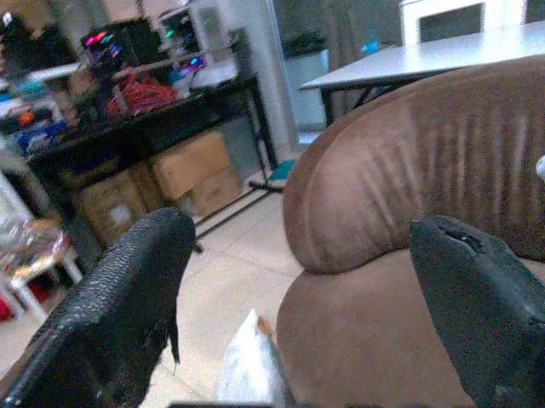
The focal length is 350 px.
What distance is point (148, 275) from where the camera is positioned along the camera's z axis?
71mm

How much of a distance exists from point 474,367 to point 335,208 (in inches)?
26.60

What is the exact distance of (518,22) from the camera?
1.18 m

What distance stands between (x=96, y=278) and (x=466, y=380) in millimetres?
80

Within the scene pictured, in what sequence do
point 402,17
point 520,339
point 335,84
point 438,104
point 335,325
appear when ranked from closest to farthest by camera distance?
point 520,339 < point 335,325 < point 438,104 < point 335,84 < point 402,17

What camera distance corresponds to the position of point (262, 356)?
0.66 metres

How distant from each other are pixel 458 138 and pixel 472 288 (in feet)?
2.42

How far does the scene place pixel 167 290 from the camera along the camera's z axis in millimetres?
81

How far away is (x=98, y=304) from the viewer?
0.195 feet

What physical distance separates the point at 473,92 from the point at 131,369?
0.81 m

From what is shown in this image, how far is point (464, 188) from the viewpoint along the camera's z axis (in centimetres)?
71.3

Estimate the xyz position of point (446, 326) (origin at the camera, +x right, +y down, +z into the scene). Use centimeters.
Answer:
(4.2, 3.0, 8.3)

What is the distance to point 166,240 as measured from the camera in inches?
3.15

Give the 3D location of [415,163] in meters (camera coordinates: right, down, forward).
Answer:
(0.309, -0.088, 0.751)

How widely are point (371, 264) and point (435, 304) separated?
2.380 feet

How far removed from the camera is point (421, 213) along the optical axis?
0.77 meters

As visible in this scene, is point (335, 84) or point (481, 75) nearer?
point (481, 75)

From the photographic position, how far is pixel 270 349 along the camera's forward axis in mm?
678

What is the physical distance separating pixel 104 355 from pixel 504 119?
2.597 feet

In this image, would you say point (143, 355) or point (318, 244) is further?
point (318, 244)

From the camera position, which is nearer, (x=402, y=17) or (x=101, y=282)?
(x=101, y=282)

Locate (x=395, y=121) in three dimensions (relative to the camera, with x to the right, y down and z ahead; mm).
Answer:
(269, -184, 764)

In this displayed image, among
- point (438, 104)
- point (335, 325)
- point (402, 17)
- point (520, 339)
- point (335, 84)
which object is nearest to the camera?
point (520, 339)
